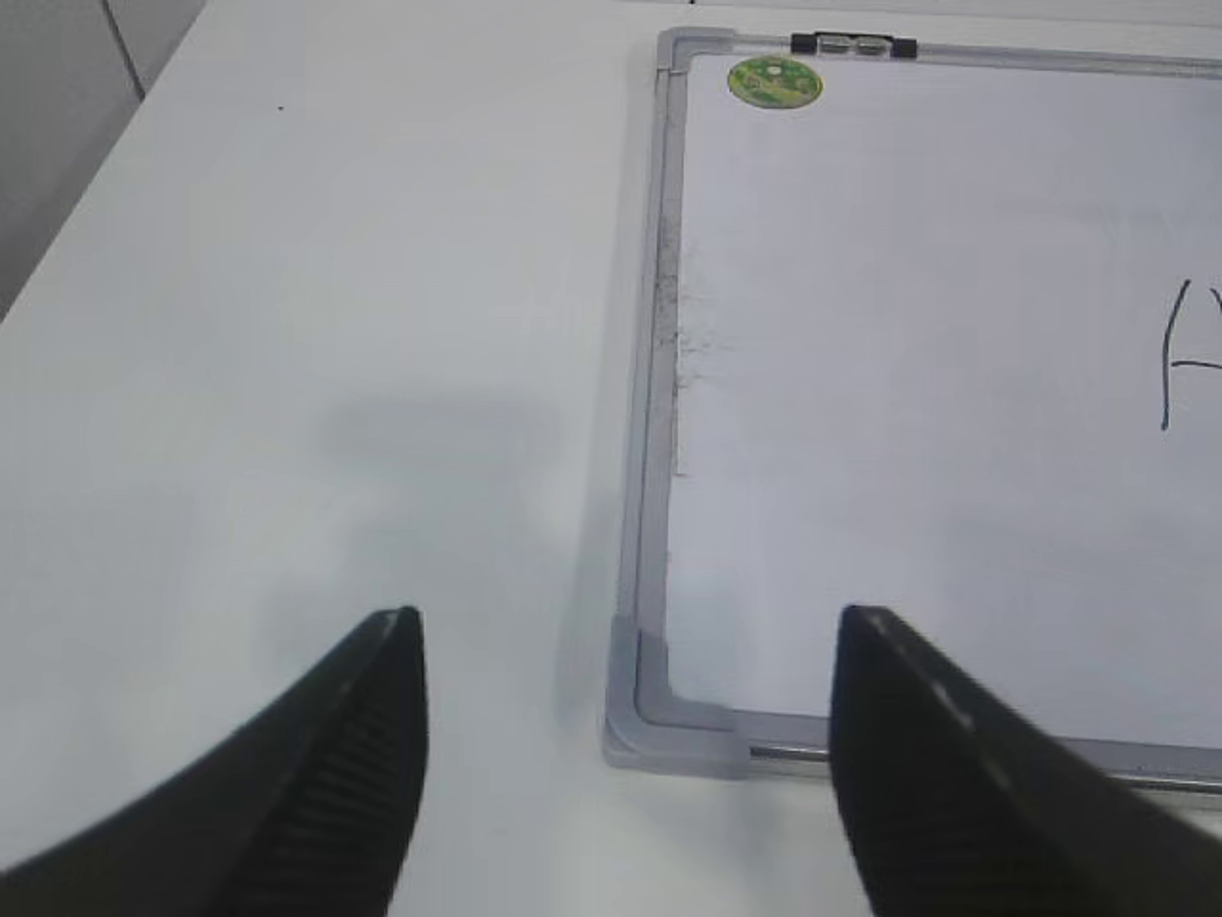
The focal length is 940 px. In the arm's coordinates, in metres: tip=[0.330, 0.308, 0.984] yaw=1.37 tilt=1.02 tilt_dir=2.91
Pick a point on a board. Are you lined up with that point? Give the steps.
Board: at (917, 421)
Going straight down, the gripper lands: below the picture
Offset right in the picture: about 0.129 m
Offset up in the picture: about 0.184 m
Picture right, in the arm's axes = (cos(yaw), sin(yaw)) = (cos(1.37), sin(1.37)) = (0.199, 0.980)
Picture up, in the arm's axes = (-sin(yaw), cos(yaw)) = (-0.980, 0.199)
Move = offset right * picture right + offset up * picture up = 0.129 * (0.199, 0.980) + 0.184 * (-0.980, 0.199) = (-0.155, 0.163) m
Goal = tip + move = (0.330, 0.308) + (-0.155, 0.163) = (0.175, 0.471) m
Distance to move = sqrt((-0.155)^2 + 0.163^2) = 0.225 m
Lined up (within 0.02 m)? 0.225 >= 0.02, so no
